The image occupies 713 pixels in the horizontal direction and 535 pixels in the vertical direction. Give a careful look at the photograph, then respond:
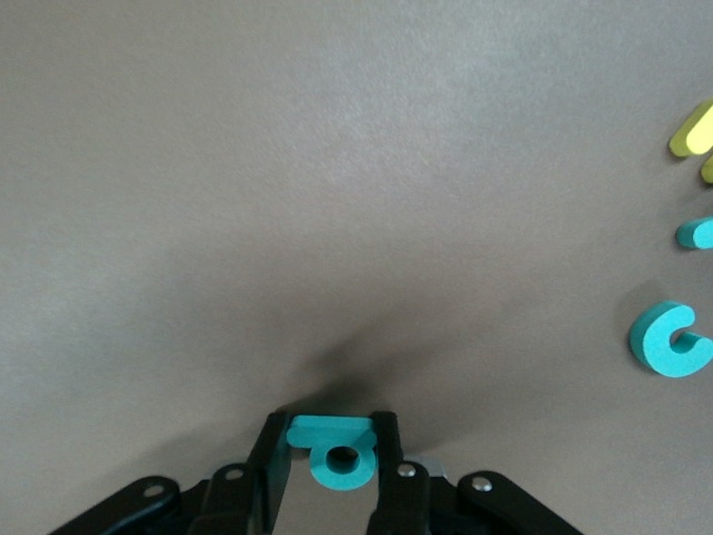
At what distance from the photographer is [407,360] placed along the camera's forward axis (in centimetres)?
15.1

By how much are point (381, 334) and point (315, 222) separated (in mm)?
44

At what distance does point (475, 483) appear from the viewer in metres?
0.107

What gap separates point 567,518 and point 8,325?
0.214m

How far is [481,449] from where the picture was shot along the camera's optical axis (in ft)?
0.511

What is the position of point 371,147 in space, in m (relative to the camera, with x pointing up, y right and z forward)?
(0.038, 0.005, 0.139)

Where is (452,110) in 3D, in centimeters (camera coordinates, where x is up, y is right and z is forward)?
(5.0, 3.0, 13.7)

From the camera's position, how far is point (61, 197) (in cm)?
14.3

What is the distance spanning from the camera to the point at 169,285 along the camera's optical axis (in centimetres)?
14.7

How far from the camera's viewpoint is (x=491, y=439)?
15.5 cm

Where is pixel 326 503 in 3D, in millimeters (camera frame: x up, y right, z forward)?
(-88, -11, 159)

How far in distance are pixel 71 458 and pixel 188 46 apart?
0.150m

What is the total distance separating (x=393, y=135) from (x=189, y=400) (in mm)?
115

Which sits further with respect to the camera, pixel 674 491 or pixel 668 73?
pixel 674 491

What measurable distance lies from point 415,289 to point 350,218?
0.106 ft

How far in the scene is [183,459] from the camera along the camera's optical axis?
15.7cm

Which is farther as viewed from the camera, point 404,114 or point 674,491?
point 674,491

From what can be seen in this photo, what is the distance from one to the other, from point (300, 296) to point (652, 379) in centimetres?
12.8

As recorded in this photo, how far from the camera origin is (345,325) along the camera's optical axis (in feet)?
0.488

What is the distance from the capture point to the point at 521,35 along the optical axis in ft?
0.439
